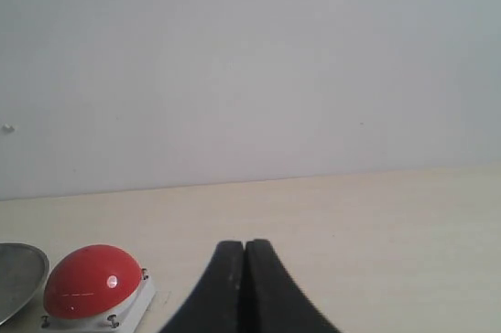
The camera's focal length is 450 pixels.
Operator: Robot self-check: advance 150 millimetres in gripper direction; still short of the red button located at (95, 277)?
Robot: yes
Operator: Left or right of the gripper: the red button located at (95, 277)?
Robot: left
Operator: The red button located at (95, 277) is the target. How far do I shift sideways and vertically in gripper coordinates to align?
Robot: left 129 millimetres / down 181 millimetres
